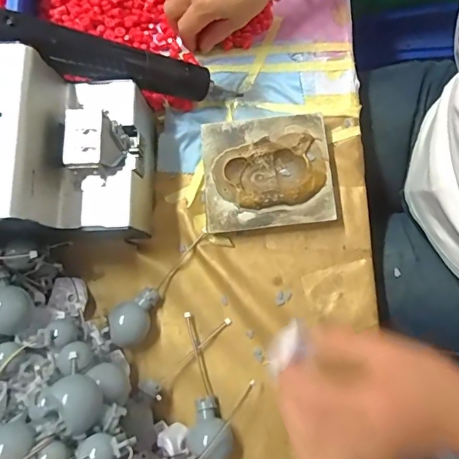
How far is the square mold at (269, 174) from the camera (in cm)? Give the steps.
Edges: (203, 184), (331, 170)
Actual span ~ 11.7 cm
Span in the image = sqrt((331 - 203)**2 + (184 - 170)**2) = 129 px
Focal length ~ 450 px
Distance from the camera = focal length * actual span / span in the image = 450 * 11.7 / 129 = 40.8 cm
